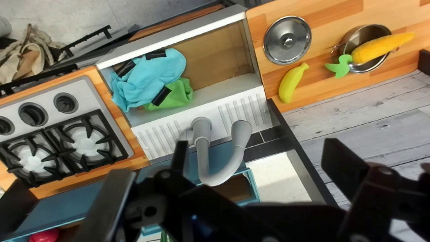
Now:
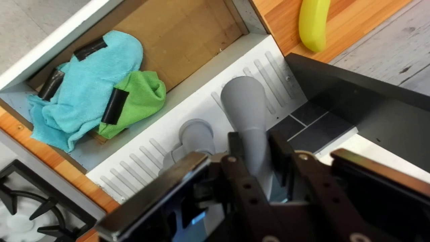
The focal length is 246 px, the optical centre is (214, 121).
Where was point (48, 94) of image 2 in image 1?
[122, 73]
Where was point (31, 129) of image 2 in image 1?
[112, 95]
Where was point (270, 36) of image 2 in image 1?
[262, 86]
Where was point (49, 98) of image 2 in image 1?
[122, 76]
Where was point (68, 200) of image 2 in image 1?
[117, 140]
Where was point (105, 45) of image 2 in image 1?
[165, 55]
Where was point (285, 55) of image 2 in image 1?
[267, 98]
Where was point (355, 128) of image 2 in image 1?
[285, 152]
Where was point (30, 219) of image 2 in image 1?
[95, 143]
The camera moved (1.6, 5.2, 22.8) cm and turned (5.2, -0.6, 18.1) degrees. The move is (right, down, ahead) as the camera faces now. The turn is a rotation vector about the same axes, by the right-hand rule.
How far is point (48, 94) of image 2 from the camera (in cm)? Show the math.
Match in image 1: (122, 73)
Lens distortion: small
Corrected for the turn = (122, 73) rotated by (-5.2, 0.6, -18.1) degrees = (119, 126)
Parallax in x = 119 - 48 = 71 px
Pixels from centre = 119 - 214 = -95 px
Depth = (focal length * move right - pixels from centre * move ahead) / parallax = (246 * 1.6 - (-95) * 22.8) / 71 = (393.6 - (-2166)) / 71 = 2559.6 / 71 = 36.1 cm
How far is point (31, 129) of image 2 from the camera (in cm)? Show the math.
Match in image 1: (112, 95)
Lens distortion: small
Corrected for the turn = (112, 95) rotated by (-5.2, 0.6, -18.1) degrees = (115, 149)
Parallax in x = 115 - 31 = 84 px
Pixels from centre = 115 - 214 = -99 px
Depth = (focal length * move right - pixels from centre * move ahead) / parallax = (246 * 1.6 - (-99) * 22.8) / 84 = (393.6 - (-2257.2)) / 84 = 2650.8 / 84 = 31.6 cm
